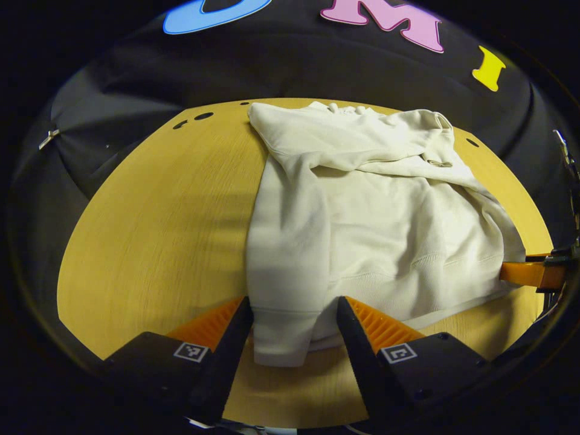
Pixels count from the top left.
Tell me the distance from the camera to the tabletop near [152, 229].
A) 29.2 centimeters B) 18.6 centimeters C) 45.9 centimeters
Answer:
B)
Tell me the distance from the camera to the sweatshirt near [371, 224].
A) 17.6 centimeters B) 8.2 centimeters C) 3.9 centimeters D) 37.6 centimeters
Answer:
A)
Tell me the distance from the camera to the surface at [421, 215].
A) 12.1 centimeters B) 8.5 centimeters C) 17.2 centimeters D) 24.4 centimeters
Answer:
C)
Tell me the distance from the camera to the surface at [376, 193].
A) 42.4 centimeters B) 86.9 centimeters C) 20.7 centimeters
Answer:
C)
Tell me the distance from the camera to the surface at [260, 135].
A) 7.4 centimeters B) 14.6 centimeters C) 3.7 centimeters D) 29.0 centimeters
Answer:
D)
